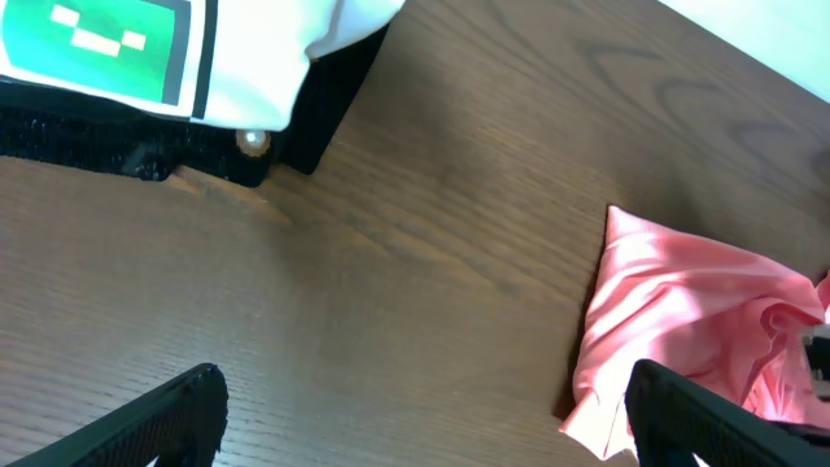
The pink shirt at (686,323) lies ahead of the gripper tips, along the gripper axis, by 0.23 meters.
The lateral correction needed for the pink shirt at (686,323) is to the right.
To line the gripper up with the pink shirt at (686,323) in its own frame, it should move 0.24 meters to the right and 0.16 meters down.
